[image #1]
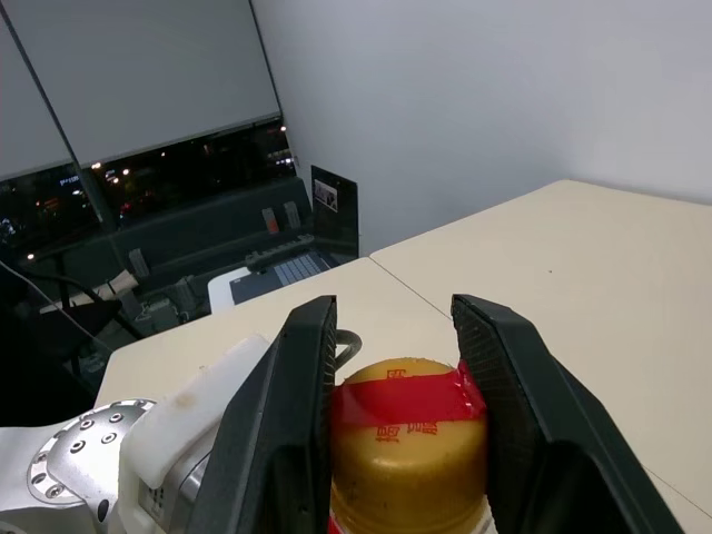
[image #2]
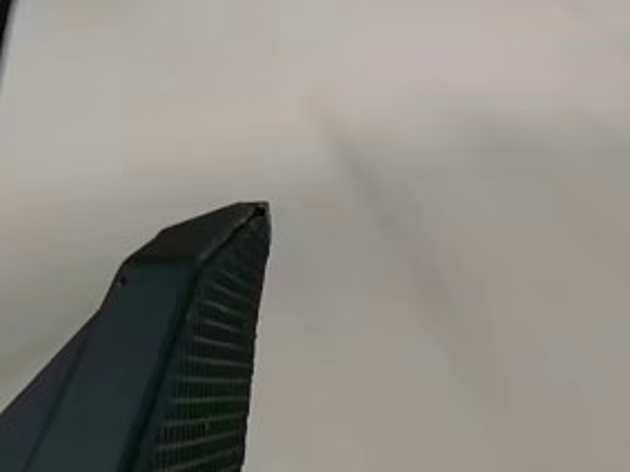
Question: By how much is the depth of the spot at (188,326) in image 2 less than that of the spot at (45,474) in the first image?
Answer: 3.7 inches

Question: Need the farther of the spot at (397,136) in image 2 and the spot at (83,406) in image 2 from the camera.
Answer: the spot at (397,136) in image 2

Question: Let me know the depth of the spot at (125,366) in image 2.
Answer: ~2.8 inches

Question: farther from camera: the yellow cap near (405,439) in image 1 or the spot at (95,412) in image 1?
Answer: the spot at (95,412) in image 1

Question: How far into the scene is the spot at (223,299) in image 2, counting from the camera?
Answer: ~3.3 inches

